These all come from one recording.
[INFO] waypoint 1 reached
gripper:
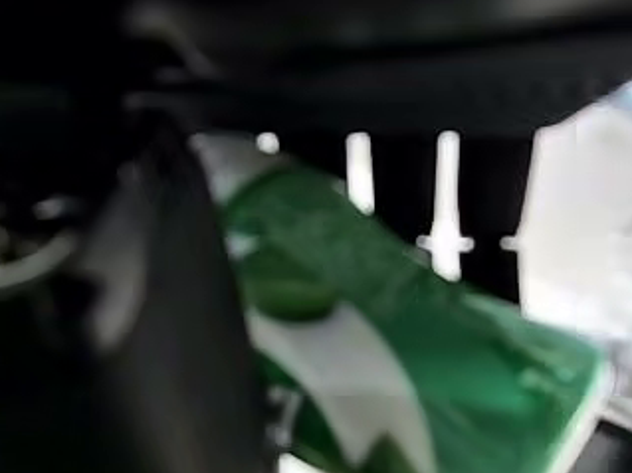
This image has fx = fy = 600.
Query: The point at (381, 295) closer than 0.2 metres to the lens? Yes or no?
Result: yes
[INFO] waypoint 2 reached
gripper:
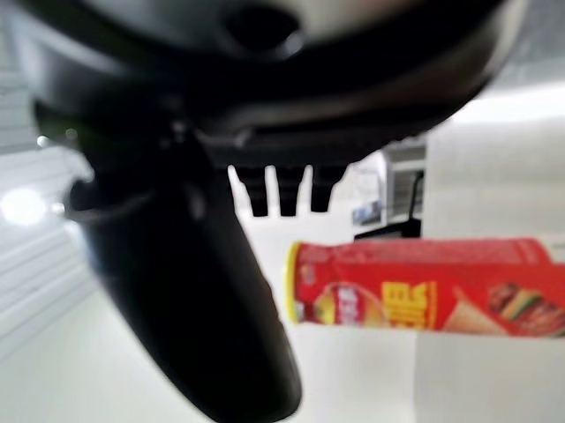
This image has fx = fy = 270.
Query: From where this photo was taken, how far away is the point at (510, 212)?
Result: 0.23 metres
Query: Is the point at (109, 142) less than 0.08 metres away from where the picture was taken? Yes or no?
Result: yes
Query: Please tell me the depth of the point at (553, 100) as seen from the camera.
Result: 0.21 metres
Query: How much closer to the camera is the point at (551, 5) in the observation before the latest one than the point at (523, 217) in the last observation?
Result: 0.16 metres
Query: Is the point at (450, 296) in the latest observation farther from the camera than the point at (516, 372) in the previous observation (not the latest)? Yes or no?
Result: yes
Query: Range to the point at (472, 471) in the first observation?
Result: 0.08 metres
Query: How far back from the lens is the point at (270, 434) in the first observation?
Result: 0.08 metres
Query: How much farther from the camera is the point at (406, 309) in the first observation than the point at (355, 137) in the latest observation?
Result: 0.03 metres
